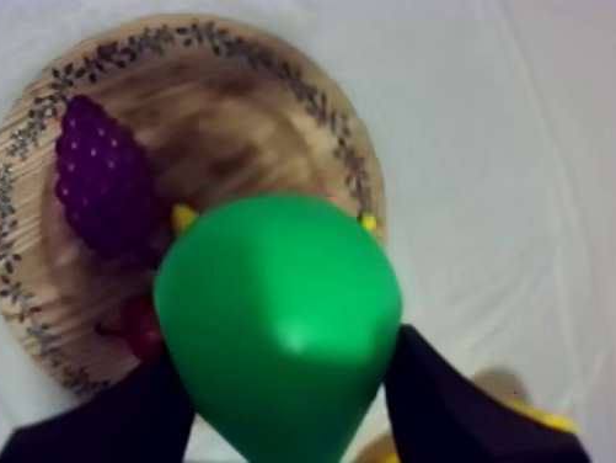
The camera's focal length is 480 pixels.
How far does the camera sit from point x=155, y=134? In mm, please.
325 mm
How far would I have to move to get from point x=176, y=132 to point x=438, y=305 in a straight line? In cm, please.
26.5 cm
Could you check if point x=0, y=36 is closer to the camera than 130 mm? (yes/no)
no
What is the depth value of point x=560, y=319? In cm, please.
46.8 cm
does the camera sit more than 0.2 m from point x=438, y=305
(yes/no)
yes
